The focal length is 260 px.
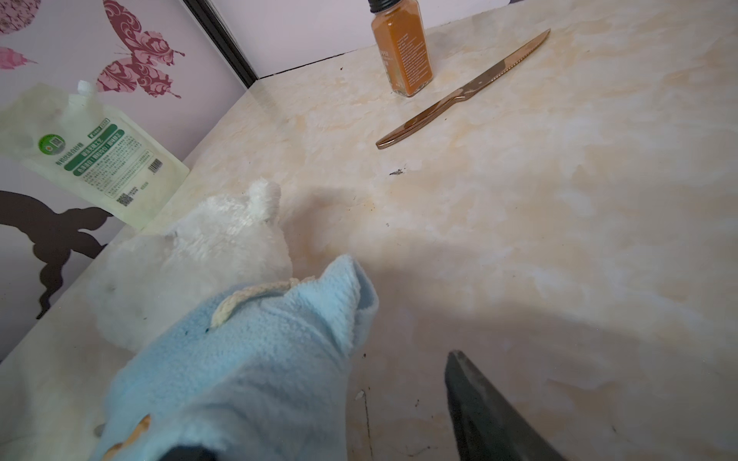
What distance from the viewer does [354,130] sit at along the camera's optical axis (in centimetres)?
33.9

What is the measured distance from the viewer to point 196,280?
0.175m

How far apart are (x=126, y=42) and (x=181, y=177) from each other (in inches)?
11.78

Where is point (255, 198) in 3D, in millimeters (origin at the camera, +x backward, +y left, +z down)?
(-200, 80, -14)

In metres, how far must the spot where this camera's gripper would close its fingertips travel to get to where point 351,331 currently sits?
0.012

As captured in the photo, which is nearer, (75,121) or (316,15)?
(75,121)

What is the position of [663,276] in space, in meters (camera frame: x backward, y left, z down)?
(-0.133, -0.157, 0.028)

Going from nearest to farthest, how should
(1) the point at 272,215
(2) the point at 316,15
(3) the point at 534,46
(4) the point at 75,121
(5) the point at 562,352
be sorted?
1. (5) the point at 562,352
2. (1) the point at 272,215
3. (3) the point at 534,46
4. (4) the point at 75,121
5. (2) the point at 316,15

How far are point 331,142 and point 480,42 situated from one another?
0.222 m

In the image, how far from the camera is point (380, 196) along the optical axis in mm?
252

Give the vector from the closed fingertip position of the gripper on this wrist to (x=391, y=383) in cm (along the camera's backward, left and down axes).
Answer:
(-6.4, -2.1, 4.4)

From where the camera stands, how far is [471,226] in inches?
7.60

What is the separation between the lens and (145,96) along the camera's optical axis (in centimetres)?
56.0

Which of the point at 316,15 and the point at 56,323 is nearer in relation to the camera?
the point at 56,323

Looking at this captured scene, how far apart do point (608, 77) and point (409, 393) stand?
10.97 inches

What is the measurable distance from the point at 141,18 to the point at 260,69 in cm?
24.8

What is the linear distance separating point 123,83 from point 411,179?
64.4 centimetres

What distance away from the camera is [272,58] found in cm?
65.4

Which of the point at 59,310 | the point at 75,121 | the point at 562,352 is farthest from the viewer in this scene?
the point at 59,310

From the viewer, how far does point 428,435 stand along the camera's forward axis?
0.137 metres

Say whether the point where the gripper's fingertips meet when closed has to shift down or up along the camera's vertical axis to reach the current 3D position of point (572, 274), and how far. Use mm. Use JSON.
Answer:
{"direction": "up", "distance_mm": 20}

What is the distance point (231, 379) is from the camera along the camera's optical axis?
0.077 meters

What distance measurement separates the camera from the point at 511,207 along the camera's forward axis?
18.8 centimetres

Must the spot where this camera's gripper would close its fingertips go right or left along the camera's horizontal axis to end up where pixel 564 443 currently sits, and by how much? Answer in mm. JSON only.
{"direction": "right", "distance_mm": 94}

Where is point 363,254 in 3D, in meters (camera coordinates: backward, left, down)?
(-0.222, -0.004, 0.028)

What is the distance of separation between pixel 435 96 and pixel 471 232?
182mm

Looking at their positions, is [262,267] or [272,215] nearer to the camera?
[262,267]
